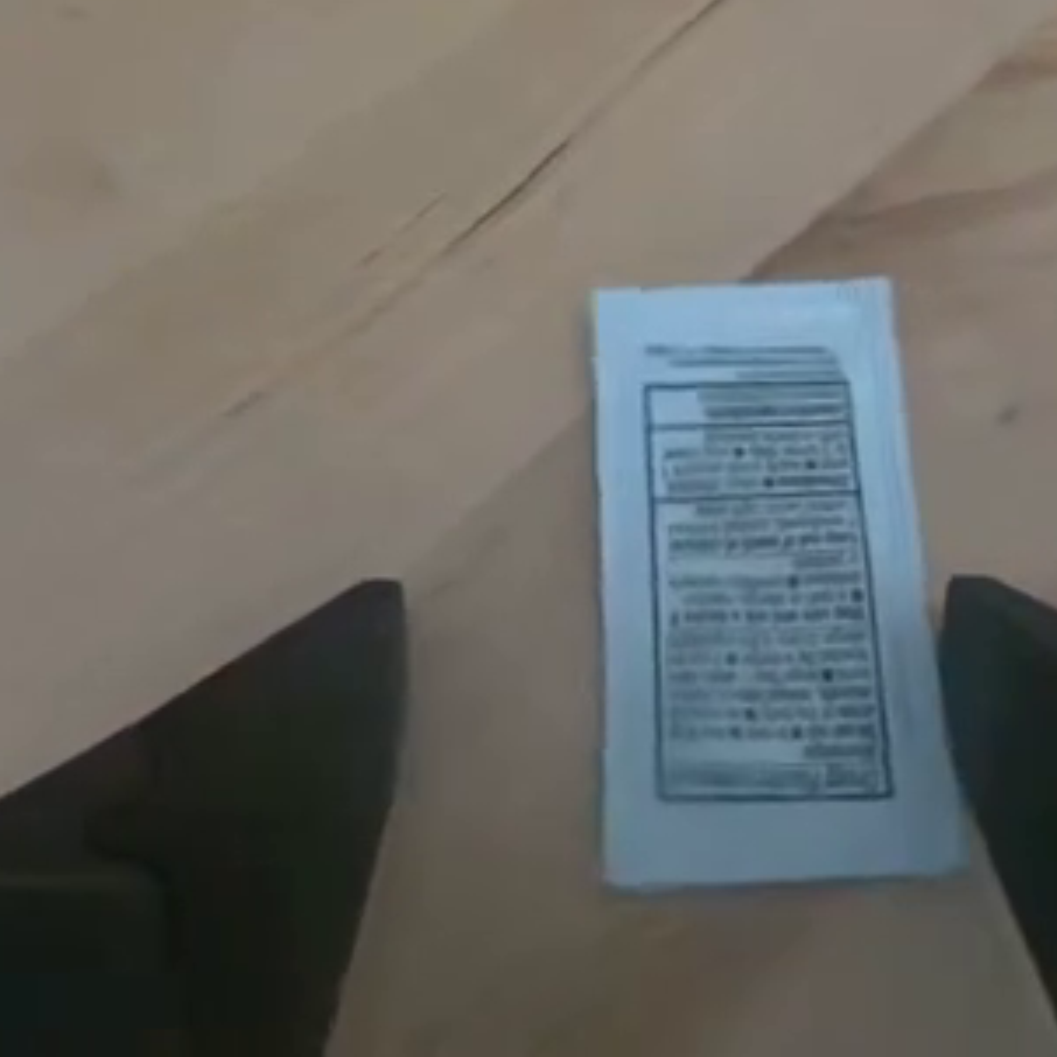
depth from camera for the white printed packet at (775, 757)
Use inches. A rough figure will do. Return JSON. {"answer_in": 4}
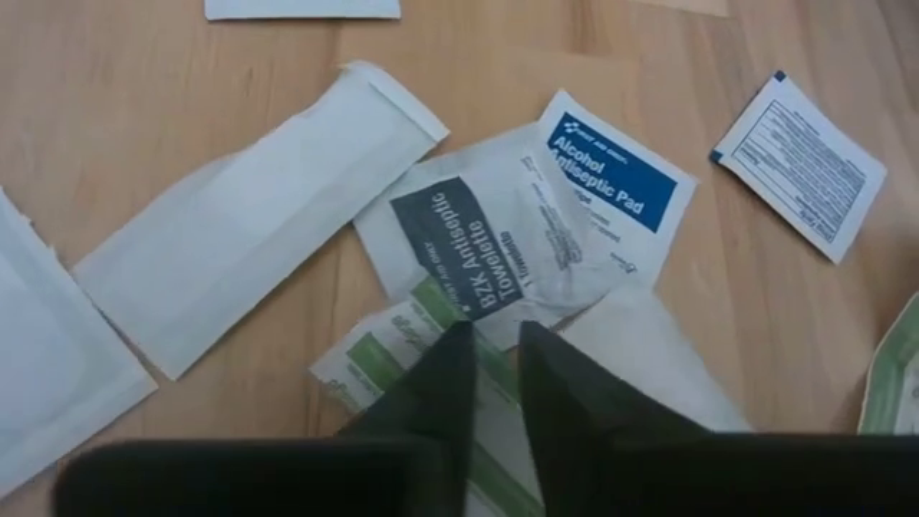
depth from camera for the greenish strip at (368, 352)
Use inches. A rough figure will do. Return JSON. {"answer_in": 4}
